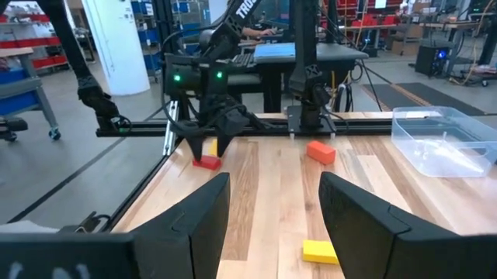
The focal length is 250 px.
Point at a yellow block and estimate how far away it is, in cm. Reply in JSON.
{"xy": [318, 250], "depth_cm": 33.9}
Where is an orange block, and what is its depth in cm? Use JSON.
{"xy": [321, 152], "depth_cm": 55.5}
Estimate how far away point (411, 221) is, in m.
0.064
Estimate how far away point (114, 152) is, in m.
2.555
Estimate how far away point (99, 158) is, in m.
2.452
